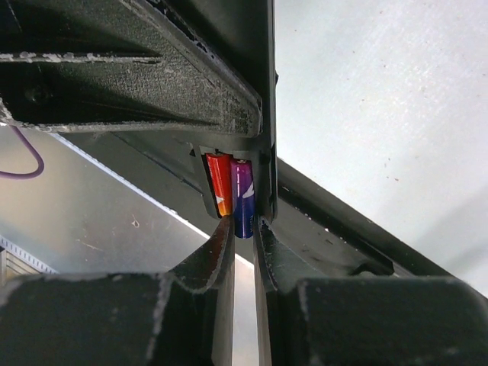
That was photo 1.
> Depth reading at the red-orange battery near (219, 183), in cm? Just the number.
12.9
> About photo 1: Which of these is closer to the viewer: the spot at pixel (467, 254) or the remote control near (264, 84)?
remote control near (264, 84)
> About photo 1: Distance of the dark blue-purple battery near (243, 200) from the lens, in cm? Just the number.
13.1
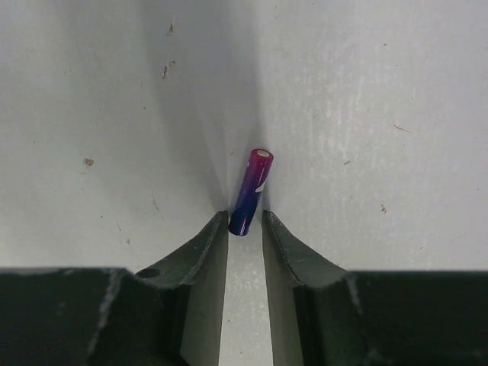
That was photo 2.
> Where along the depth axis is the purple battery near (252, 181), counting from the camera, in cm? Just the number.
13.4
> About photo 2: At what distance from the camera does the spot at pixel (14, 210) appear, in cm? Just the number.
15.1
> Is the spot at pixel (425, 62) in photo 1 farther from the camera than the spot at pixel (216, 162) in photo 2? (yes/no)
yes
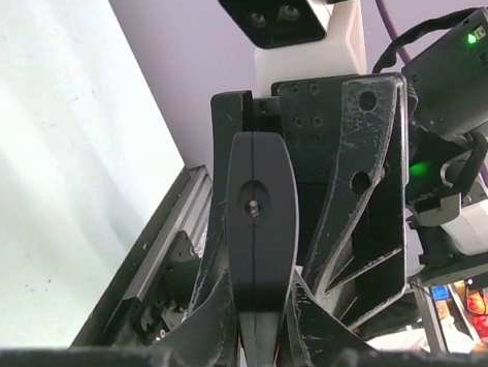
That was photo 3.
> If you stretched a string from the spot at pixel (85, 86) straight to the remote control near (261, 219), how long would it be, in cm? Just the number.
47.5
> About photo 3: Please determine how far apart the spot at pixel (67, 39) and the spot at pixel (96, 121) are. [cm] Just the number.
9.9
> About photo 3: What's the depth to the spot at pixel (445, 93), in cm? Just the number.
22.2
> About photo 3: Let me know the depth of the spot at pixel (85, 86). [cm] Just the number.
50.3
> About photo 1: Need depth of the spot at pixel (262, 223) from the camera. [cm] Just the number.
12.3
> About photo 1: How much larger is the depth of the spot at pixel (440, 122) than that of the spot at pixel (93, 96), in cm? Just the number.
16.6
